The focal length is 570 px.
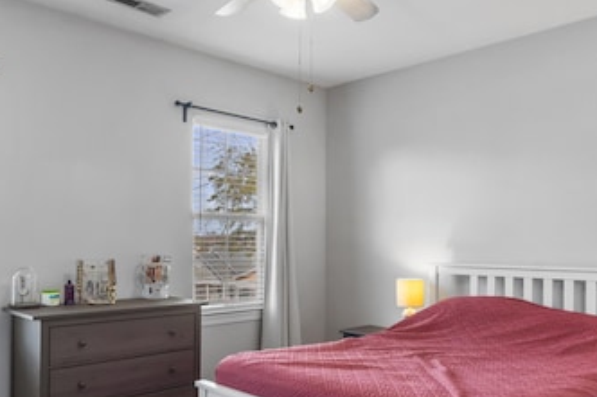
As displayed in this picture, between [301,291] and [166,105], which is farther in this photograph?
[301,291]

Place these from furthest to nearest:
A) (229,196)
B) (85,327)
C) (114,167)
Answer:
(229,196), (114,167), (85,327)

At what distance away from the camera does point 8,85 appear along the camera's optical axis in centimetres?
347

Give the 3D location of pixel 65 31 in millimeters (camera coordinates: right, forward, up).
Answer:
(-1476, 3736, 1052)

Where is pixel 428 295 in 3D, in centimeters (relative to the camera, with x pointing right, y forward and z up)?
(100, 435, -75)

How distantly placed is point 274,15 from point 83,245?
1.92m

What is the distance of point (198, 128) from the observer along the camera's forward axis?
4.46m

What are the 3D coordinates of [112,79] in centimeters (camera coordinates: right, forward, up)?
(-125, 395, 79)

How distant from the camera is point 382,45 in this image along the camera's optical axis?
168 inches

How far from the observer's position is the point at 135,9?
366 centimetres

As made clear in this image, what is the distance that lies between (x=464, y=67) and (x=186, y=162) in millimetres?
2218

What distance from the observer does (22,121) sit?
3514mm

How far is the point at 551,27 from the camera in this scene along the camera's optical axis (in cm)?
388

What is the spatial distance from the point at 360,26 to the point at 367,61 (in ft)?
2.50

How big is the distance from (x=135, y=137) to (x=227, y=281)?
4.39ft

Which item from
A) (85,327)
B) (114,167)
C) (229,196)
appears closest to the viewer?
(85,327)

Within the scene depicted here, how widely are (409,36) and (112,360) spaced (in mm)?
2883

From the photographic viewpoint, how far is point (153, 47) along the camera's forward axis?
419 centimetres

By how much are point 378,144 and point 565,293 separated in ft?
6.51

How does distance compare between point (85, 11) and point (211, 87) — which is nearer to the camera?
point (85, 11)

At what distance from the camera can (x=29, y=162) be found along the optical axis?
3528mm

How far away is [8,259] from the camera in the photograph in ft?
11.2

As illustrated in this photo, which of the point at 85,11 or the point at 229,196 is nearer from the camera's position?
the point at 85,11
